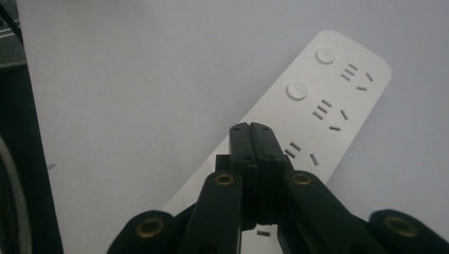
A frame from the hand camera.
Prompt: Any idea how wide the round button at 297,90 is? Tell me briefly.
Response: roughly 1.5cm

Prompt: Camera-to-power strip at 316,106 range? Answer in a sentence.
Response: Its depth is about 16.6cm.

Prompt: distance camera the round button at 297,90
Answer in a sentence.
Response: It's roughly 16.8cm from the lens.

